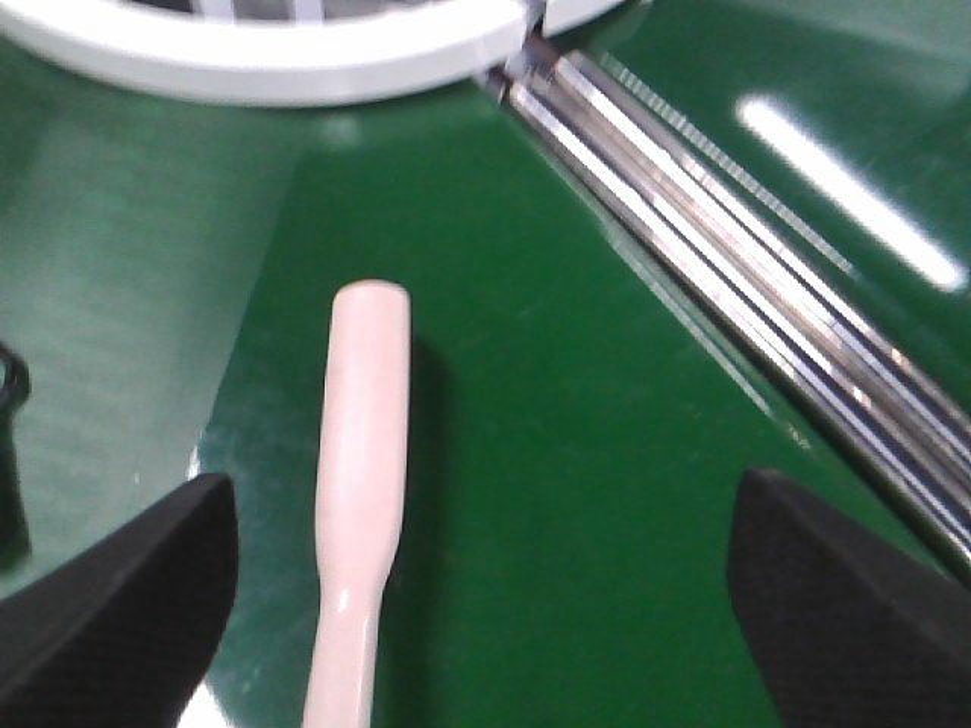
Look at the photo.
Q1. To get my fingers lined up with the handle at (366, 385), which way and how far do I move sideways? No need to be exact. Reply in plain English.
A1. My estimate is 5 cm left.

Q2. Report the distance the handle at (366, 385) lies ahead of the fingertips along the gripper's heading. No need to be exact. Reply in plain English.
A2. 21 cm or so.

